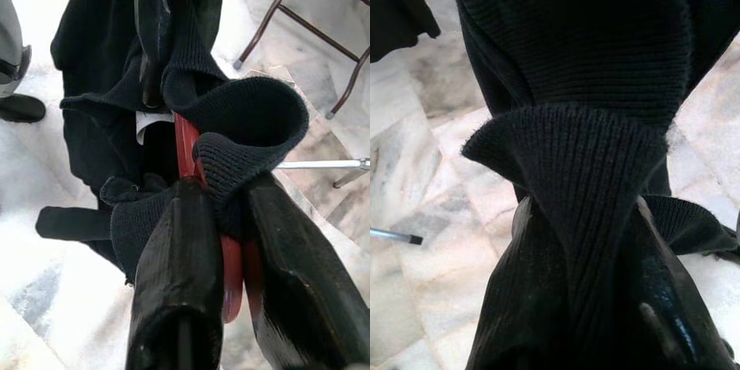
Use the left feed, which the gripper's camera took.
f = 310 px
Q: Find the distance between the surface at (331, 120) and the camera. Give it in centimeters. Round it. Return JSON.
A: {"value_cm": 115}
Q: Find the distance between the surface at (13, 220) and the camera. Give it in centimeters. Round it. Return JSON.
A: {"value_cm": 72}
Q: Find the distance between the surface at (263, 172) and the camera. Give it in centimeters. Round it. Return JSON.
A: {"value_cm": 7}
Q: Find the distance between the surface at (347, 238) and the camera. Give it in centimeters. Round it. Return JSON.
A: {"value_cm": 117}
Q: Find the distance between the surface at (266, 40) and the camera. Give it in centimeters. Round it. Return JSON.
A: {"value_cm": 104}
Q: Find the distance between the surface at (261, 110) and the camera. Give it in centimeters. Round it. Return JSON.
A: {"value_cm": 9}
